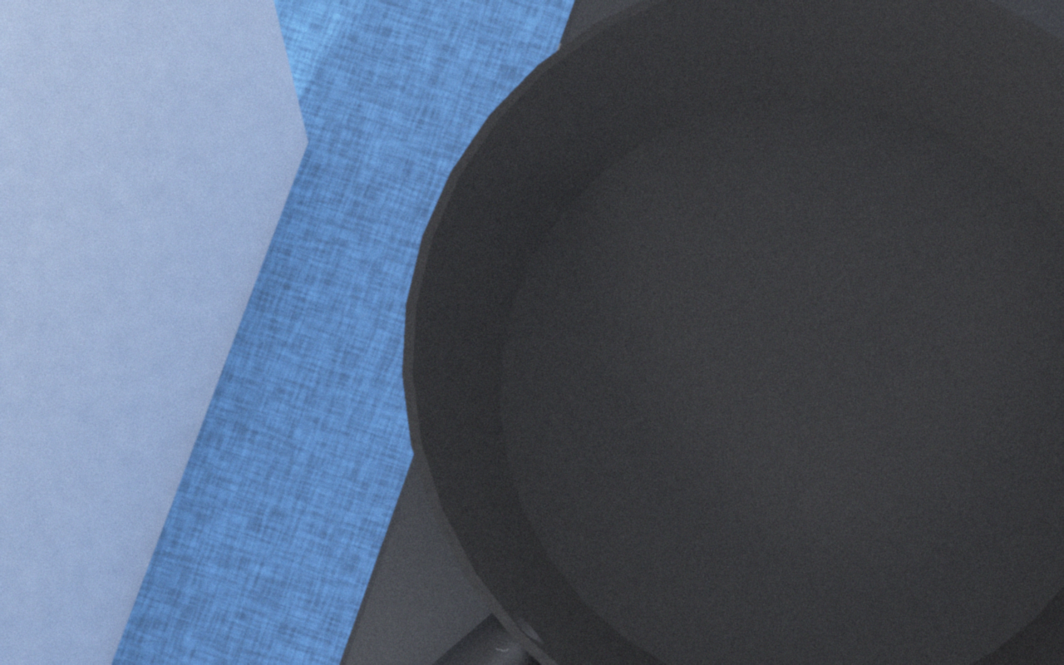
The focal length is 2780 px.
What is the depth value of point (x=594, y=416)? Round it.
Close to 83 cm.
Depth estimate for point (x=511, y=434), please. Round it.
83 cm.
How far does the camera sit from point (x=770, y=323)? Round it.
The camera is 83 cm from point (x=770, y=323).
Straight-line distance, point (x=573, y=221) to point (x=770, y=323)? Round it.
I'd say 7 cm.
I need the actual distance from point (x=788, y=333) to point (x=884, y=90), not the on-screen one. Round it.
Close to 8 cm.
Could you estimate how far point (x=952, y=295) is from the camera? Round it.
It's 84 cm away.
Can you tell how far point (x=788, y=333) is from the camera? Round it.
That's 83 cm.
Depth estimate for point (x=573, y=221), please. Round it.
It's roughly 84 cm from the lens.
